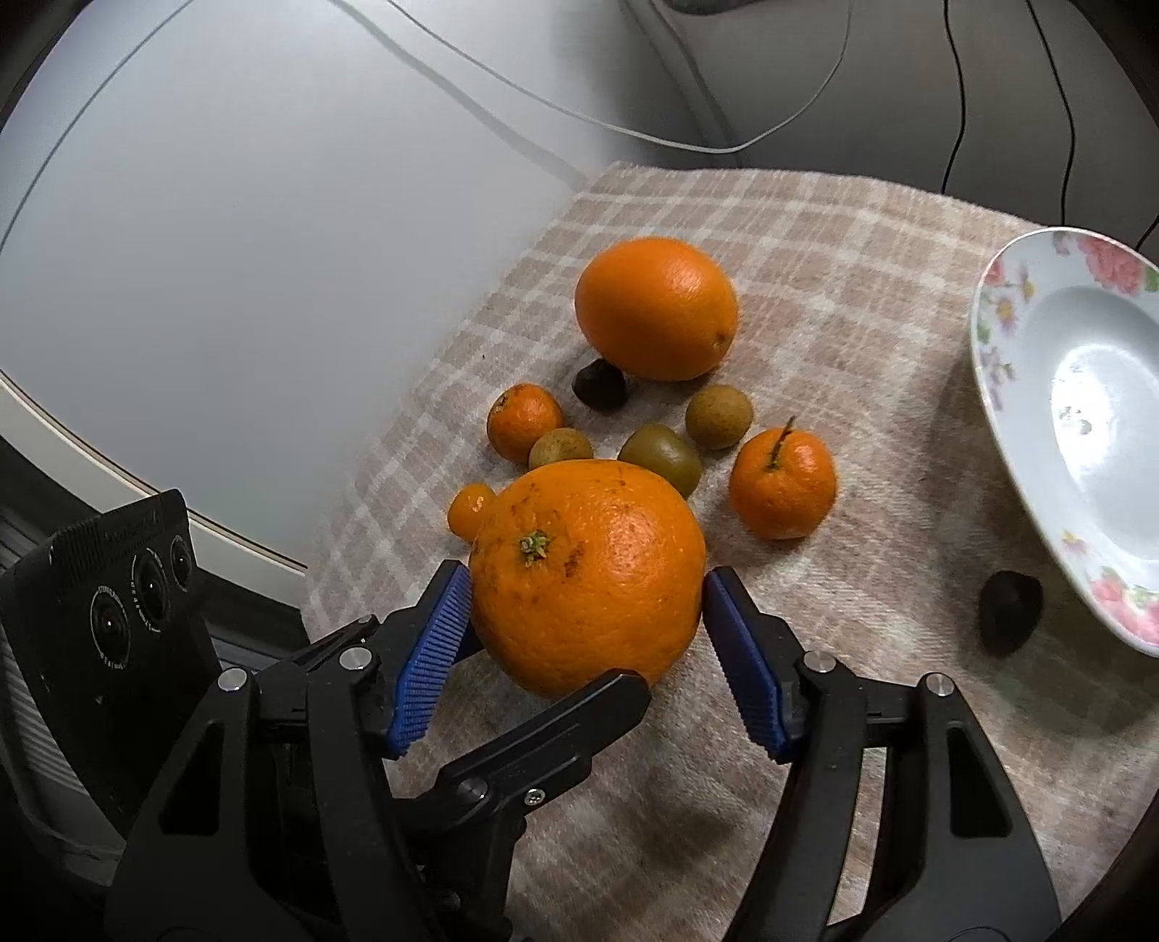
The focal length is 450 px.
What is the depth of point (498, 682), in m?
0.170
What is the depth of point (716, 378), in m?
0.194
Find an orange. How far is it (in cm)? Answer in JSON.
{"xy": [589, 554], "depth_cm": 10.4}
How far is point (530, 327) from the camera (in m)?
0.289
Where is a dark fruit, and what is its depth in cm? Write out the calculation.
Location: (601, 387)
Edges: (583, 368), (621, 406)
Size in pixels = √((621 − 583)² + (406 − 368)²) = 54 px
True size ≈ 2.6 cm
Depth = focal length × true size / size in pixels = 450 × 2.6 / 54 = 21.7 cm
